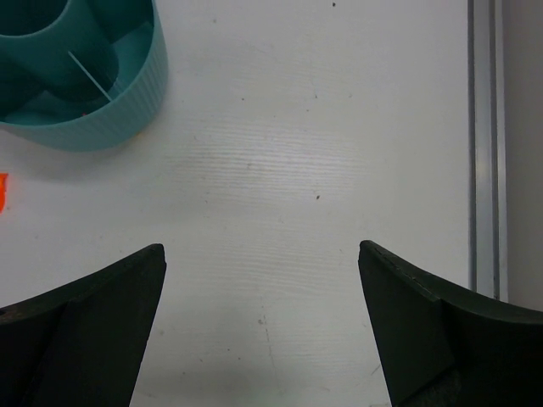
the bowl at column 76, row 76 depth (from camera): 23 centimetres
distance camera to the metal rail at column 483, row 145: 38 centimetres
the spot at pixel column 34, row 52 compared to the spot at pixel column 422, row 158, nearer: The spot at pixel column 34, row 52
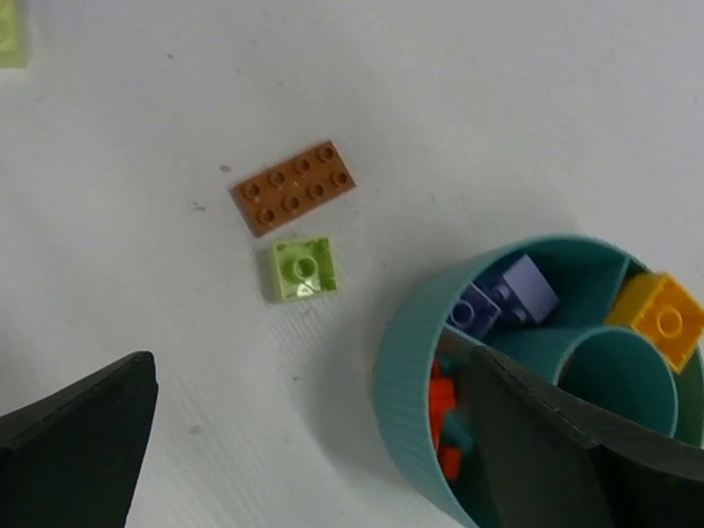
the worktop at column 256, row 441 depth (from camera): 30 centimetres
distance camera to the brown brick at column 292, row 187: 32 centimetres
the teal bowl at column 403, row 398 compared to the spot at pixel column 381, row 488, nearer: The teal bowl at column 403, row 398
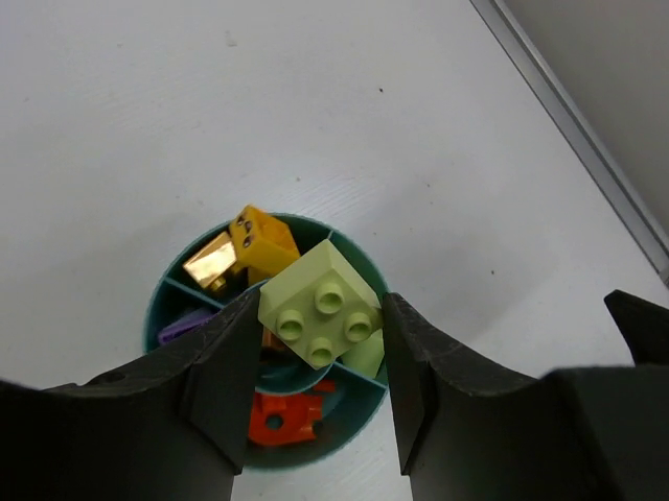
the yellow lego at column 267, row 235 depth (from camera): 23 centimetres
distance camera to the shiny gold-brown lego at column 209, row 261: 24 centimetres
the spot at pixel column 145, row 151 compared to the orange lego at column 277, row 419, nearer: The orange lego at column 277, row 419
